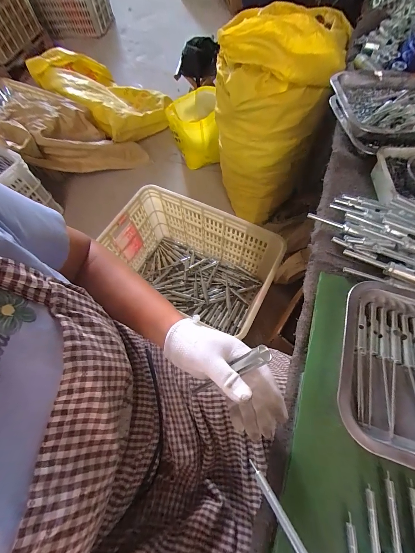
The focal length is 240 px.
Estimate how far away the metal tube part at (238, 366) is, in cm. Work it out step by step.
Edges: (191, 391), (271, 356)
True size ≈ 9.9 cm
Size in pixels = √((271 − 191)² + (391 − 356)²) = 87 px
Distance = focal length × true size / size in pixels = 240 × 9.9 / 87 = 27.3 cm
